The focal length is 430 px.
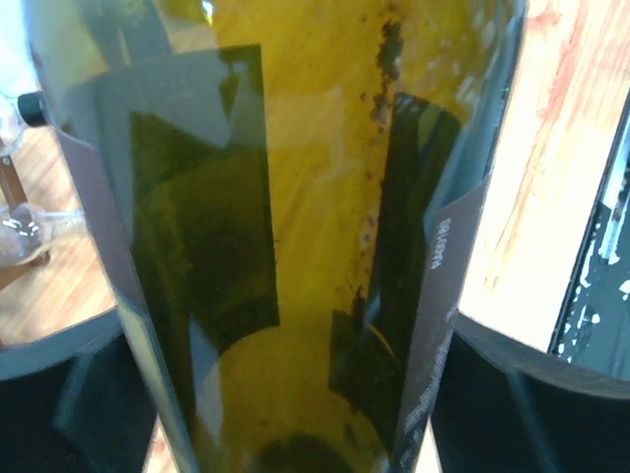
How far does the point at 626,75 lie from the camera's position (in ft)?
1.596

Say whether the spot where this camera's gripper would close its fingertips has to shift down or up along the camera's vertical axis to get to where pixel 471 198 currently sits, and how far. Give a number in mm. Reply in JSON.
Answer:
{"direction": "up", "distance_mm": 26}

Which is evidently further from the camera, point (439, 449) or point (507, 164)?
point (507, 164)

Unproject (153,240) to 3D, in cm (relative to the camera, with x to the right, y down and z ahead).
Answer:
(-2.4, 0.1, 6.3)

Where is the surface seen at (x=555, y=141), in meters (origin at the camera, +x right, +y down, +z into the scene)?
(0.256, -0.101, 0.462)

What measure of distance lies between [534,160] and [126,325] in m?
0.471

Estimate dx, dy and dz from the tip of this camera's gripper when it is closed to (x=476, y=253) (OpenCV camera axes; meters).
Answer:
(0.165, -0.003, 0.272)

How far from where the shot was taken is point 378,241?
65mm

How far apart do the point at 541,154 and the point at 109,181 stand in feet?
1.595

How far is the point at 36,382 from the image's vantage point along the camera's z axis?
6.3cm

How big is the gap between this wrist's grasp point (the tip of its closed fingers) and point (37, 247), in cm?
36.6

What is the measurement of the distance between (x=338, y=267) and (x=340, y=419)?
1.26 inches

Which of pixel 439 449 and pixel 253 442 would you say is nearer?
pixel 253 442

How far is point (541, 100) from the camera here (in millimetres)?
484

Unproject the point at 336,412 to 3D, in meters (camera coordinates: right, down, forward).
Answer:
(0.004, 0.033, 0.078)

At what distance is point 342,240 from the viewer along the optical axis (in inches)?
2.53

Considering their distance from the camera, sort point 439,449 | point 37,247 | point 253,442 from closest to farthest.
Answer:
point 253,442 → point 439,449 → point 37,247

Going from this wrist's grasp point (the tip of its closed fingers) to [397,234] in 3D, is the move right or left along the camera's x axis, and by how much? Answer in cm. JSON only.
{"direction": "right", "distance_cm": 2.0}

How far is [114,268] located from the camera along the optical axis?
0.227 feet

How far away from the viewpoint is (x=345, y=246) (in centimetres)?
6.5

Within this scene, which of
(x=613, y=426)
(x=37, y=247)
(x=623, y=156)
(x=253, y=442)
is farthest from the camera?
(x=623, y=156)

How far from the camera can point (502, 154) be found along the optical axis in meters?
0.461

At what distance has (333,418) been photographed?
0.258 ft

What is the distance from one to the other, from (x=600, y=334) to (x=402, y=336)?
0.392m

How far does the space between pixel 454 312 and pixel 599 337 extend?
37.7cm

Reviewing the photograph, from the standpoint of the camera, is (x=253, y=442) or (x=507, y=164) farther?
(x=507, y=164)

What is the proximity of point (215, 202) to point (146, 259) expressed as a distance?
1.5 cm
